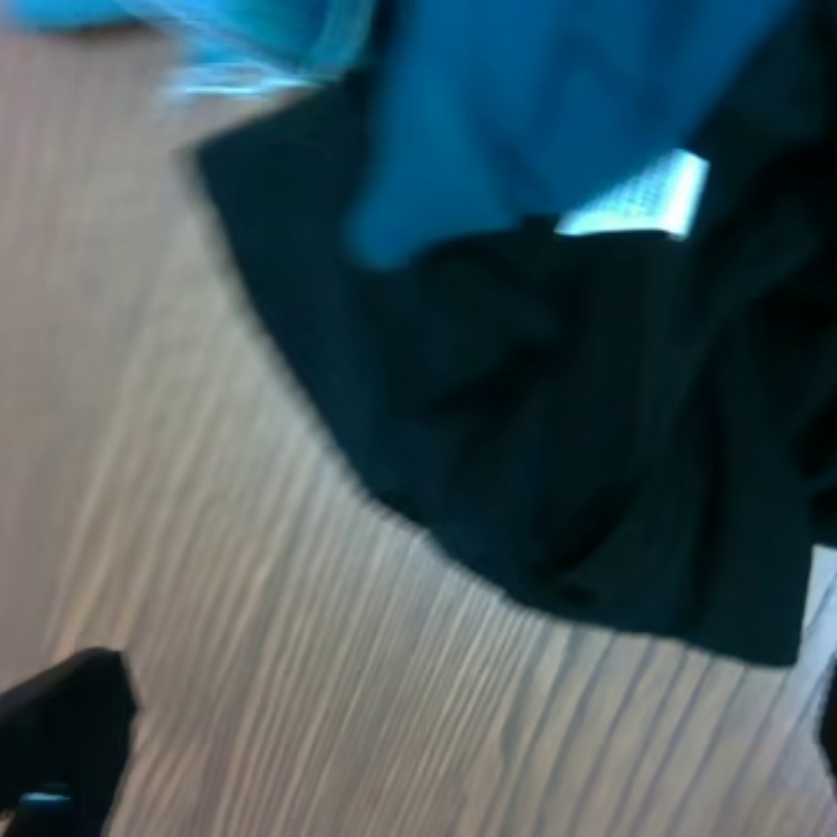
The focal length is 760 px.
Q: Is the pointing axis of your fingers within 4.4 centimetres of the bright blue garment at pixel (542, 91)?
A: No.
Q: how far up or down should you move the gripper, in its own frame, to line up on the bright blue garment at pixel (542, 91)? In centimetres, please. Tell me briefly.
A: It's 6.7 centimetres up.
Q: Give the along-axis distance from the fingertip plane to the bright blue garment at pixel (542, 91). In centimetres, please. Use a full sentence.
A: Ignoring sideways offset, the bright blue garment at pixel (542, 91) is ahead of the fingertips along the approach axis by 12.0 centimetres.
